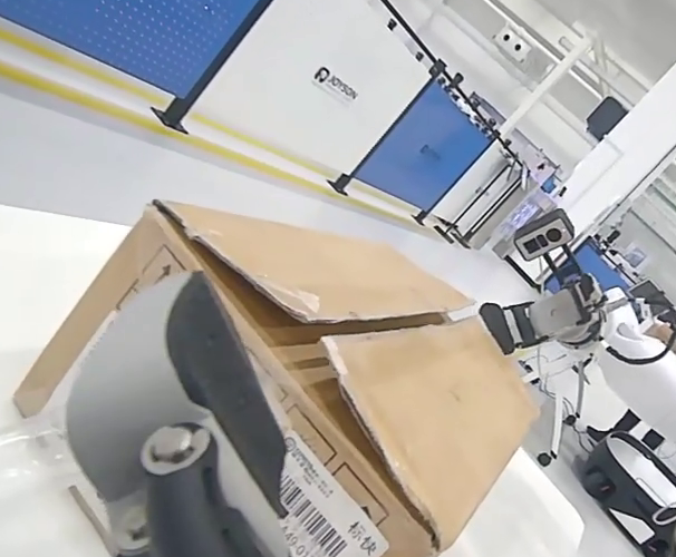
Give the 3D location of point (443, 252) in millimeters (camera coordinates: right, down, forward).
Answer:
(910, -233, 4610)

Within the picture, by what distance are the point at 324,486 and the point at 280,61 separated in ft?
9.287

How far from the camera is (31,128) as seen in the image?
1941 millimetres

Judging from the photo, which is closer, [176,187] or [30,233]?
[30,233]

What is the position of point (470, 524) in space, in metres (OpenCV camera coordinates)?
(0.144, 0.279, 0.578)

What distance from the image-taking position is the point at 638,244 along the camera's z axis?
6.173 m

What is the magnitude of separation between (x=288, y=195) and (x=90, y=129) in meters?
1.124

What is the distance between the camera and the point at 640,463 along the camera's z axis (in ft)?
8.333

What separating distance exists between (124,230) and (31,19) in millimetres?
1941

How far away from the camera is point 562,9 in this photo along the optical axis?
590.0 centimetres

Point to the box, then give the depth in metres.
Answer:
(409, 391), 0.328 metres

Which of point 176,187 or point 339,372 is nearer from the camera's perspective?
point 339,372

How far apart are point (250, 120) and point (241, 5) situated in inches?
25.28

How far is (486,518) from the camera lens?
0.602 metres

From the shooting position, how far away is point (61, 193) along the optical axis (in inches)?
69.65

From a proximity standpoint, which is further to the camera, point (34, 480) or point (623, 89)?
point (623, 89)

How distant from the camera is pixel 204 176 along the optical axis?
2584 mm

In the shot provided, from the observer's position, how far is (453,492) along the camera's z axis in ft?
0.915
